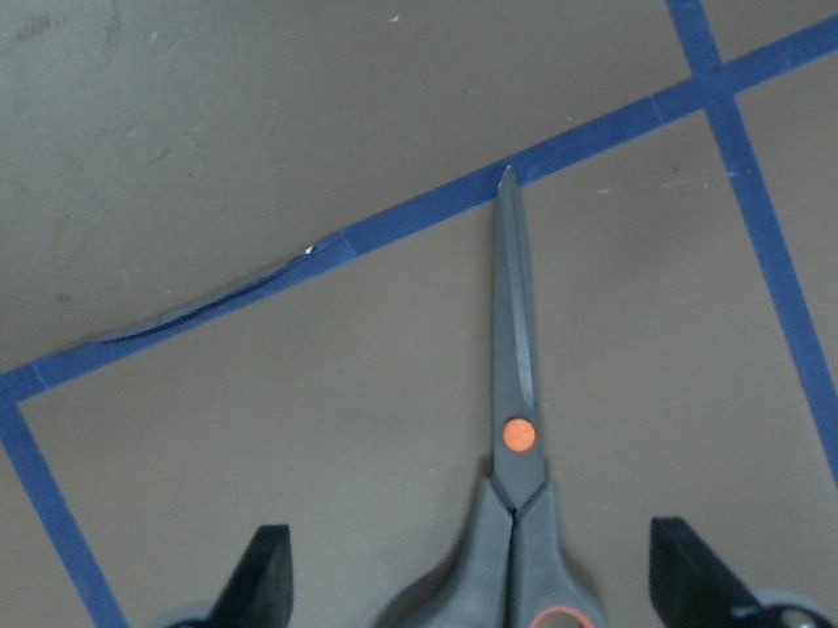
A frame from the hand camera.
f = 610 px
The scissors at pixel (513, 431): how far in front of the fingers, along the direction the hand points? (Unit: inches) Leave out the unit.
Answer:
1.1
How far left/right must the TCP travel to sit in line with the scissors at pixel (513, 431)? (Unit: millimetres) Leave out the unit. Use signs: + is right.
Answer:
+16
